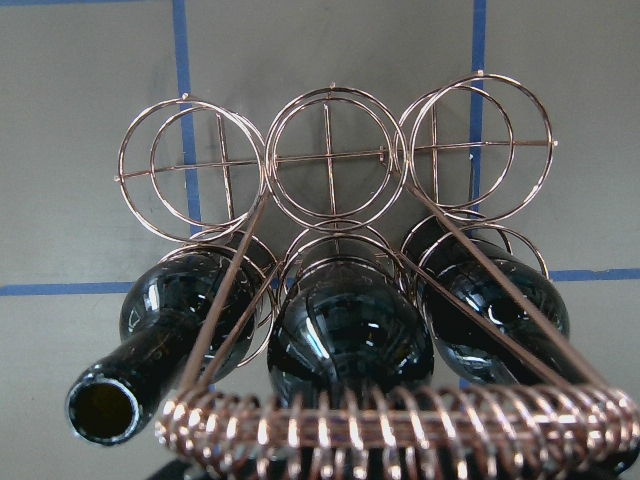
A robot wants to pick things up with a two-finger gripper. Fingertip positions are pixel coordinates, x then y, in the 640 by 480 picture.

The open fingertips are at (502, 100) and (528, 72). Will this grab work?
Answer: Yes

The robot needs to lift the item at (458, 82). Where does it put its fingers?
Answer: [[501, 99], [521, 67]]

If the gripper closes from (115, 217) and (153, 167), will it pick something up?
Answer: Yes

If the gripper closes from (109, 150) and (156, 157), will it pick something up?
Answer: Yes

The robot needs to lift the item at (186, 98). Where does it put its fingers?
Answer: [[115, 156], [149, 161]]

